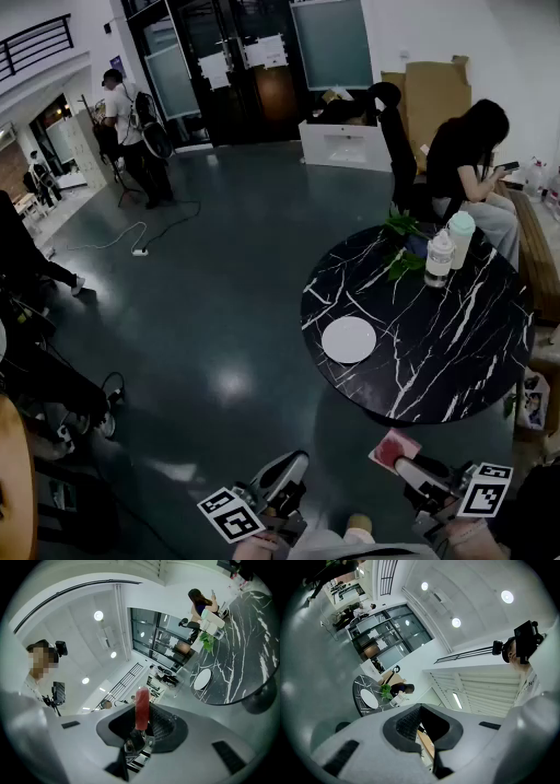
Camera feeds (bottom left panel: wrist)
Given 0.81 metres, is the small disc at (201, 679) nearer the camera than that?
Yep.
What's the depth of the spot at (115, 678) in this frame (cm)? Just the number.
546.0
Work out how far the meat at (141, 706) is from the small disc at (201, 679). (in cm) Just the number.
48.4
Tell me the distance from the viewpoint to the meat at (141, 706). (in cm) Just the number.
9.1
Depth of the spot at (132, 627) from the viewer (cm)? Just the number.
430.2
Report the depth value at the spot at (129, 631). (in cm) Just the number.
438.3
